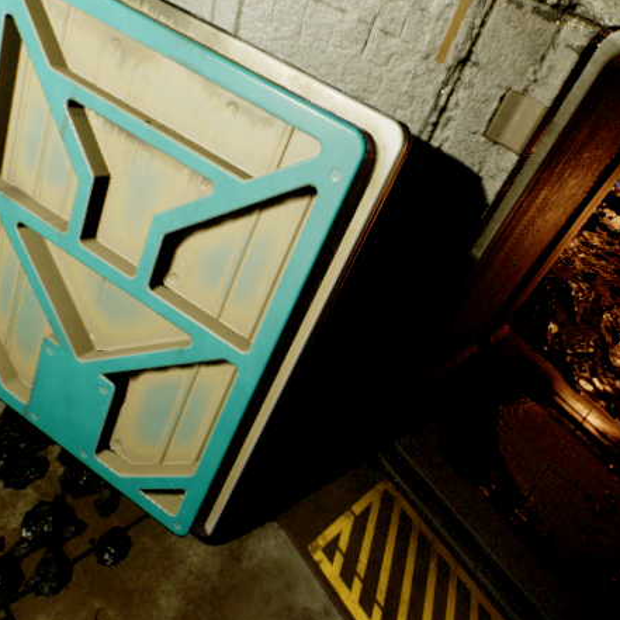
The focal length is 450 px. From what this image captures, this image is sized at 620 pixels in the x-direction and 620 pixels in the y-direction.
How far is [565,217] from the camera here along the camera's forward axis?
2.84 m

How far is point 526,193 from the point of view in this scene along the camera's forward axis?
1.77m

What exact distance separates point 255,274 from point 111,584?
1.54 meters

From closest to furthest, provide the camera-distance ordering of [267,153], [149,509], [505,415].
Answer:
1. [267,153]
2. [149,509]
3. [505,415]

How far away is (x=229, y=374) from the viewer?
5.95 feet

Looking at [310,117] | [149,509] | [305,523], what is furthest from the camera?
[305,523]

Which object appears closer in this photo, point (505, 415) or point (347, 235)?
point (347, 235)

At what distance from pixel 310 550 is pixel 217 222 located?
1739mm

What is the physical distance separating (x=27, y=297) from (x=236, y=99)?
1389 mm

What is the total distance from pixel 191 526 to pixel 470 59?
2154 mm

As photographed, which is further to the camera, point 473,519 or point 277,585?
point 473,519

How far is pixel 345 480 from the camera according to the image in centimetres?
267

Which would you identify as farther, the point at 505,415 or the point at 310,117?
the point at 505,415

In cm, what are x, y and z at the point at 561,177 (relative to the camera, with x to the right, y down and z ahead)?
(130, -68, 214)

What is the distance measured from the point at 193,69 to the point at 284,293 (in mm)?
759

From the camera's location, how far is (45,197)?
1.92 m

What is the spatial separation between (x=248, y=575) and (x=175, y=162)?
190 cm

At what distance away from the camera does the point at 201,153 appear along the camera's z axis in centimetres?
148

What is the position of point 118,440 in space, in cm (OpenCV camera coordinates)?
(-85, 58, 221)

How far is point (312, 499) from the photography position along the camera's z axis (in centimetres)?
257

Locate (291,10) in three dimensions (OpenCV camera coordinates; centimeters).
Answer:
(-6, -105, 149)

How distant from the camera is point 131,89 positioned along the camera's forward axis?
1.58 meters

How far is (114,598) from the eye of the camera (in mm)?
2129
